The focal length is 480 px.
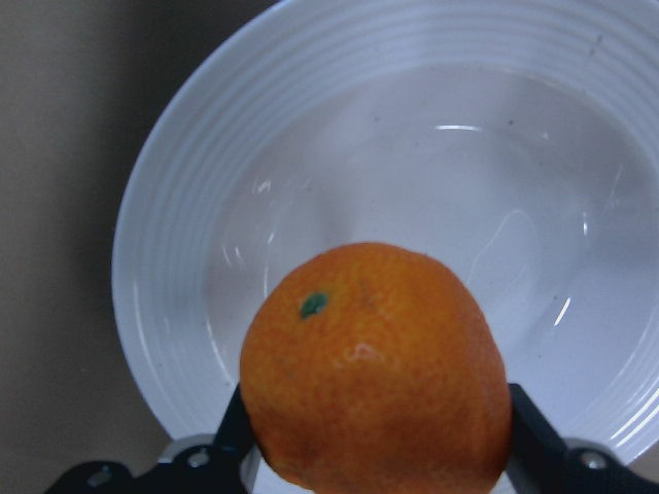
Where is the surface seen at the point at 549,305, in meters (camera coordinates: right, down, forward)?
(0.087, 0.023, 0.192)

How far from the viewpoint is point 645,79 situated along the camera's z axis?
138mm

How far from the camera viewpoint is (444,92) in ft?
0.473

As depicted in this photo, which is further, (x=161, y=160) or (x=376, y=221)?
(x=376, y=221)

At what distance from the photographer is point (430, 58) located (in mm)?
136

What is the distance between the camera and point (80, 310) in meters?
0.198

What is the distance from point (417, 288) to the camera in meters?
0.128

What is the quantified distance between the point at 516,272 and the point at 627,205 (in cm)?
4.5

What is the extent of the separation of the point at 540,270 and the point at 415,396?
9.8 centimetres

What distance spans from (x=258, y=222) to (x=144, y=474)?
0.088 metres

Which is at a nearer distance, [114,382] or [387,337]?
[387,337]

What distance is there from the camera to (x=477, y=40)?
133 millimetres

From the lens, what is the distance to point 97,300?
0.643ft

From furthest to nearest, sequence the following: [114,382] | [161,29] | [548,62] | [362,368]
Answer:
[114,382]
[161,29]
[548,62]
[362,368]

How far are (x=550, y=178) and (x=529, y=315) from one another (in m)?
0.060

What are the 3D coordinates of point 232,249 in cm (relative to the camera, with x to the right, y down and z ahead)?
(-3.5, 0.0, 16.9)

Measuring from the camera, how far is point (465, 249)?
18.2 centimetres

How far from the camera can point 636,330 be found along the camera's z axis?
179 millimetres

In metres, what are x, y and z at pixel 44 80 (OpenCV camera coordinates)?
(-0.098, -0.057, 0.162)

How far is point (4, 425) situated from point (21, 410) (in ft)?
0.044

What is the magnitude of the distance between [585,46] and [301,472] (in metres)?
0.140

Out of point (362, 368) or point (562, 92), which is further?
point (562, 92)

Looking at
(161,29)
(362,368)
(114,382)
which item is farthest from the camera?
(114,382)
